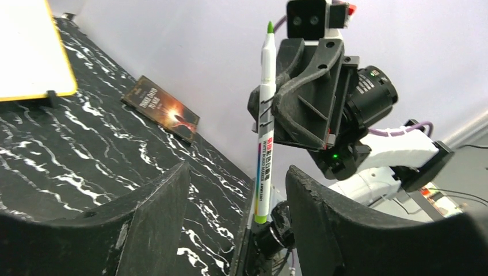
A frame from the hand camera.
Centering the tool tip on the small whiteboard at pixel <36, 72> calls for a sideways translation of 34 cm left.
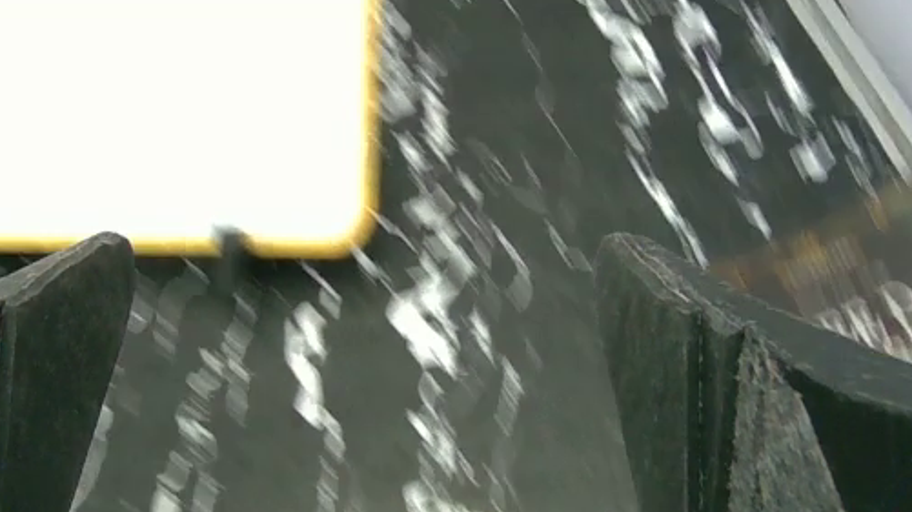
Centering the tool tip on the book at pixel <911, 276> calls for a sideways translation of 22 cm right.
